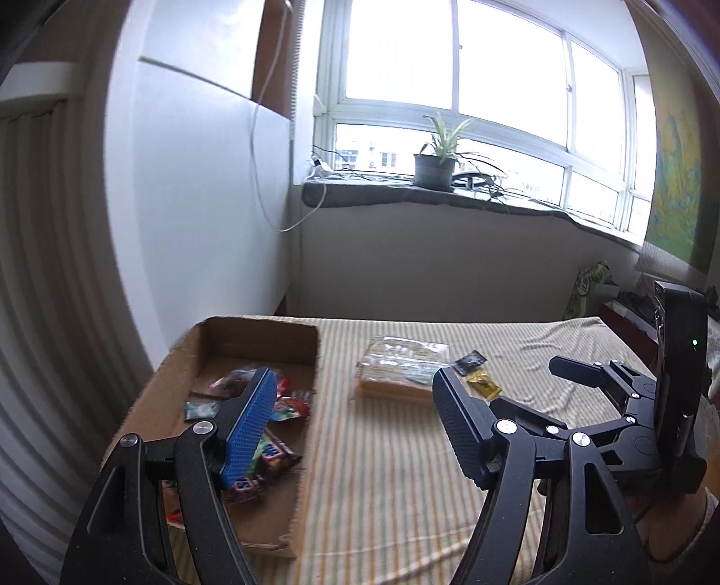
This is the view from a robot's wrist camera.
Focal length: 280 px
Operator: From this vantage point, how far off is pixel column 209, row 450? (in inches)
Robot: 2.6 in
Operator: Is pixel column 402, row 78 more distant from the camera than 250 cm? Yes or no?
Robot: No
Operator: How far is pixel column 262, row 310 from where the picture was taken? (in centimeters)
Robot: 61.9 cm
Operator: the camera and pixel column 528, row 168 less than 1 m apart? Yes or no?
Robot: No
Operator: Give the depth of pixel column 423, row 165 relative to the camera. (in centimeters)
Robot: 78.8 cm
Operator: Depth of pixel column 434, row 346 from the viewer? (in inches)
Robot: 13.2 in
